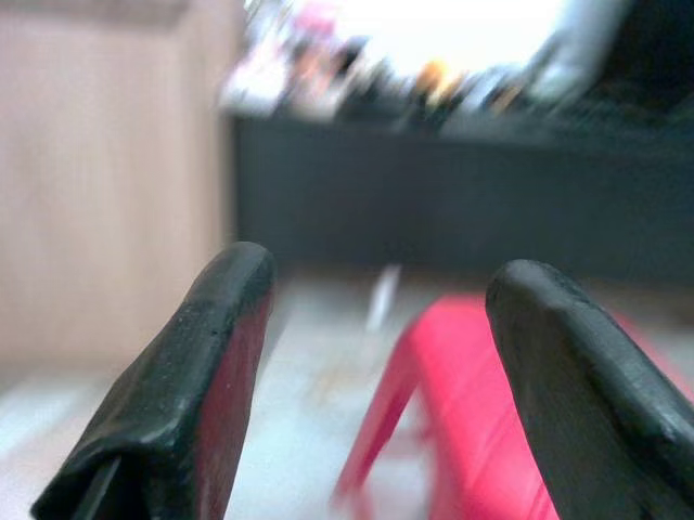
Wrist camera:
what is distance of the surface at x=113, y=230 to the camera 65.5 cm
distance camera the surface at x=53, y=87 54.6 cm
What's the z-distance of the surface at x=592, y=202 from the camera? 91.7 cm
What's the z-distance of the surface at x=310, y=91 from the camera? 81.6 cm
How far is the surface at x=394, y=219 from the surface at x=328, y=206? 13.6 cm
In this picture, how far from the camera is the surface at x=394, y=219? 88.9 cm
